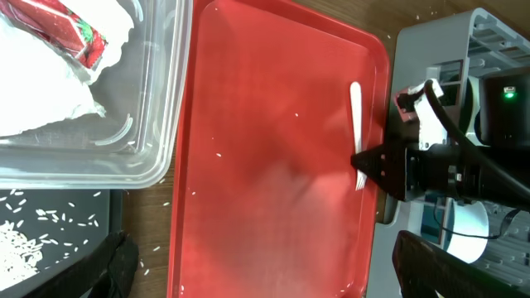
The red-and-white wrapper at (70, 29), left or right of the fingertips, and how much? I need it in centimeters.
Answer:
Left by 15 cm.
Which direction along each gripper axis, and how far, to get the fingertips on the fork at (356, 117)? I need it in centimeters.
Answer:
Right by 13 cm; down by 5 cm; forward by 30 cm.
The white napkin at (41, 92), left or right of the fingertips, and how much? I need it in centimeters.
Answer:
Left by 16 cm.
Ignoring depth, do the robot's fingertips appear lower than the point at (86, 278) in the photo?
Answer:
No.
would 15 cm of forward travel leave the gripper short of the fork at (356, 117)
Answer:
Yes.
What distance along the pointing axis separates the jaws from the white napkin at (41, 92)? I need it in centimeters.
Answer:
12 cm.
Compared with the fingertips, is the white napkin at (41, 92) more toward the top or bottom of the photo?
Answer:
Top.
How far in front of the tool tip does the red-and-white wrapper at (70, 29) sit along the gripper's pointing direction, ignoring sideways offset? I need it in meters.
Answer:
0.16 m.
